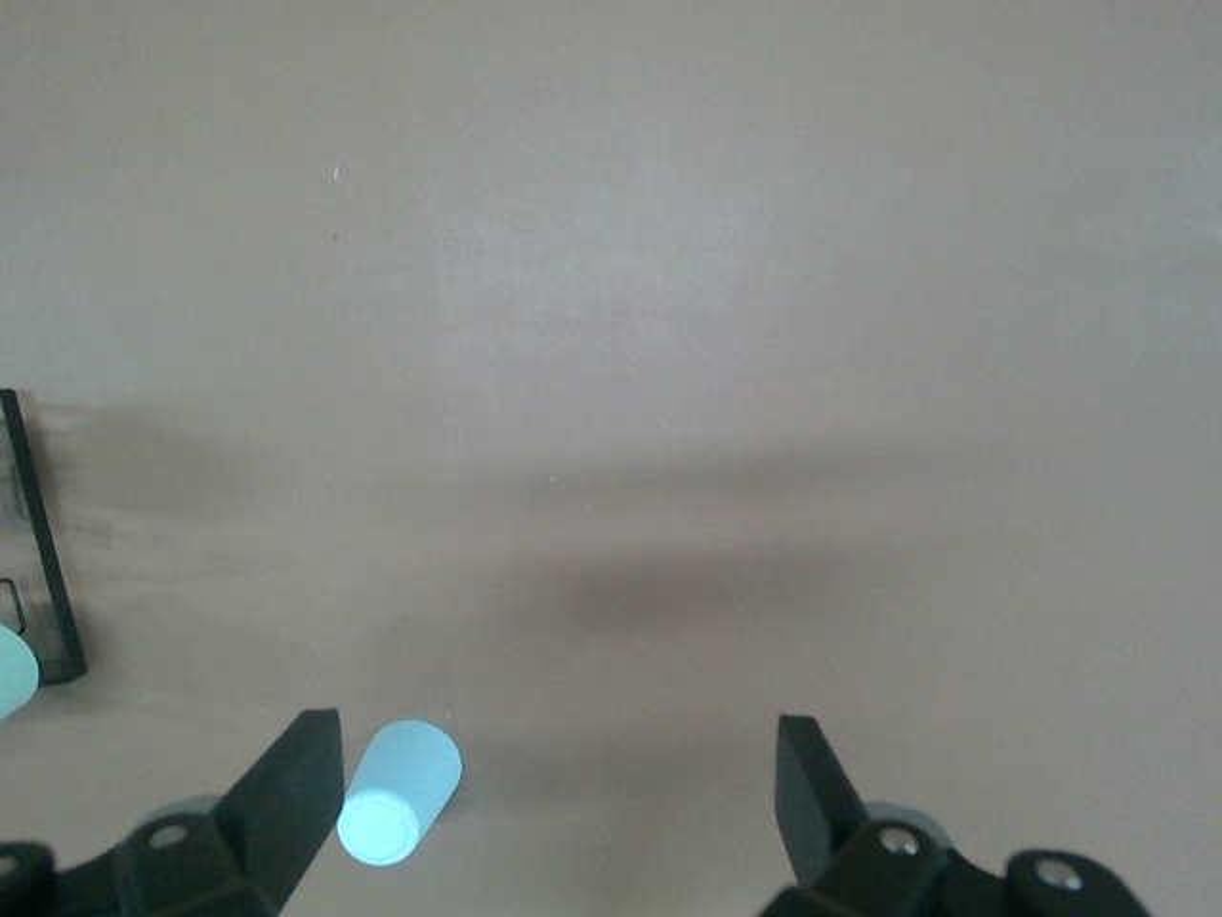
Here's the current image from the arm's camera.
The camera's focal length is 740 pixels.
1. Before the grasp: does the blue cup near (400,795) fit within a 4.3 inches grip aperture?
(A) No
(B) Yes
(B)
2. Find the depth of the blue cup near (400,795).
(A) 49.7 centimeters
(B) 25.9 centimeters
(A)
